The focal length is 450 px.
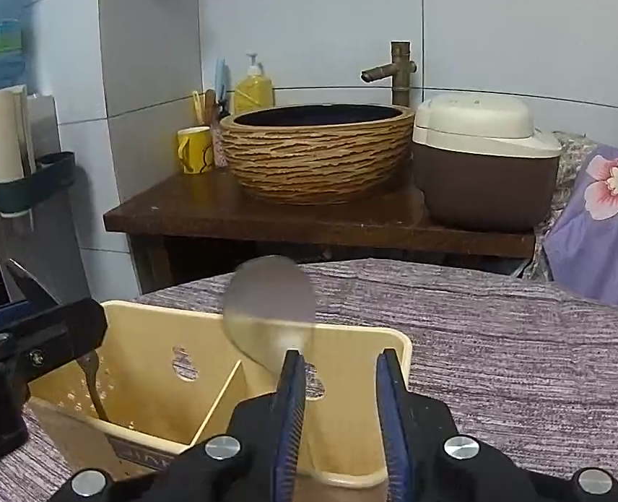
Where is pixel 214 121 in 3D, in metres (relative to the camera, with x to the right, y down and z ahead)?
(-0.250, -0.335, 1.107)

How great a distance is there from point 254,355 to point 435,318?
0.296m

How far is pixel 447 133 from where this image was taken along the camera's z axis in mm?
587

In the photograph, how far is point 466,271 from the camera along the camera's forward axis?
1.677ft

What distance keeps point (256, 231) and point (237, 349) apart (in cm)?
56.8

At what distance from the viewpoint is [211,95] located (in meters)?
1.092

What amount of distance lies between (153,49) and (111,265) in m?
0.512

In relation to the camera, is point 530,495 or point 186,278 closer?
point 530,495

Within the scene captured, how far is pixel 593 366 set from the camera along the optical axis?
0.331 meters

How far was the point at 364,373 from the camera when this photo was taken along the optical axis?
17.2 cm

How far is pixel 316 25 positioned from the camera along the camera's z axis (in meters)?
1.010

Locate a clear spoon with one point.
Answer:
(271, 316)

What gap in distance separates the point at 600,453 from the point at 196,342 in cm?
28.6

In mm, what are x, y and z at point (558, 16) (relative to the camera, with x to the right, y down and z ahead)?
(589, -566, 835)

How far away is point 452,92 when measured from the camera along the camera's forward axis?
99.4 centimetres

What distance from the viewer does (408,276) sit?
51.5 cm

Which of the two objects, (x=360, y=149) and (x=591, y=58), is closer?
(x=360, y=149)

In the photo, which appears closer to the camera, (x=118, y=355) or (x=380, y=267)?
(x=118, y=355)
